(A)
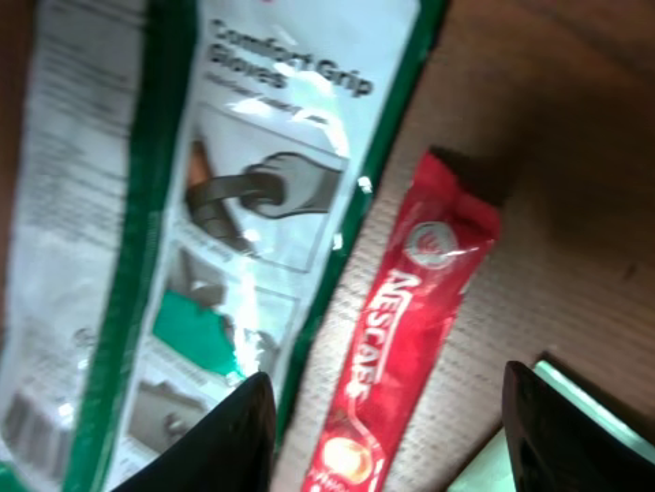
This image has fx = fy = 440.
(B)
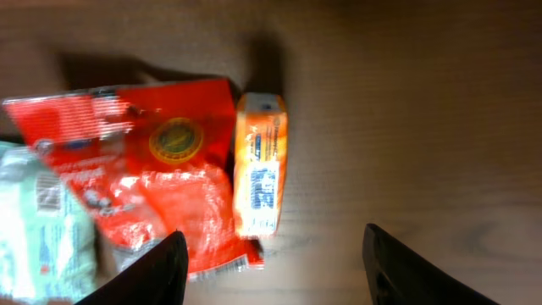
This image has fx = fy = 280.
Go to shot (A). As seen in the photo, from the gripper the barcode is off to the left.
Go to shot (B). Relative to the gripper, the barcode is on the left.
